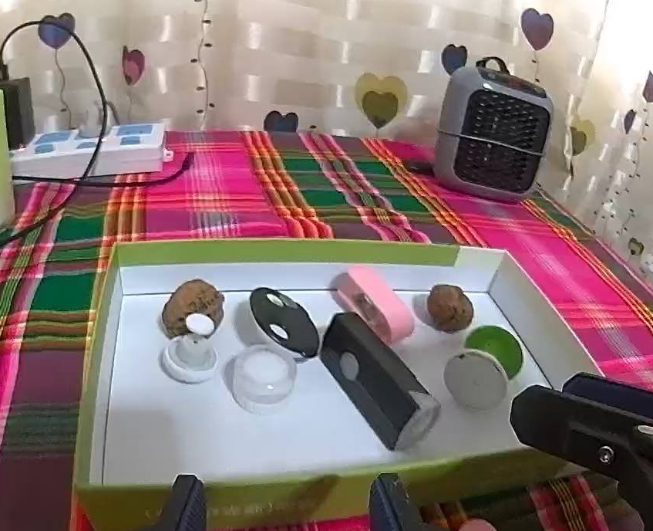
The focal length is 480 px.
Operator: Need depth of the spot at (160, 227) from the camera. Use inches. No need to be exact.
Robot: I'd say 13 inches.
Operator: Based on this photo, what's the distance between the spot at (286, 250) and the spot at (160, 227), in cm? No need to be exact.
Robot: Close to 11 centimetres.
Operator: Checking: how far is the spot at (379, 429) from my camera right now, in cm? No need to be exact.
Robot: About 19 centimetres.
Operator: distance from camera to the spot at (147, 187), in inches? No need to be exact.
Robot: Roughly 15 inches from the viewpoint.
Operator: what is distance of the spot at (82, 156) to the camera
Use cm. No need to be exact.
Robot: About 37 centimetres from the camera.
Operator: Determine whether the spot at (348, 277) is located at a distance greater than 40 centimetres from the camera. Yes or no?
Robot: no
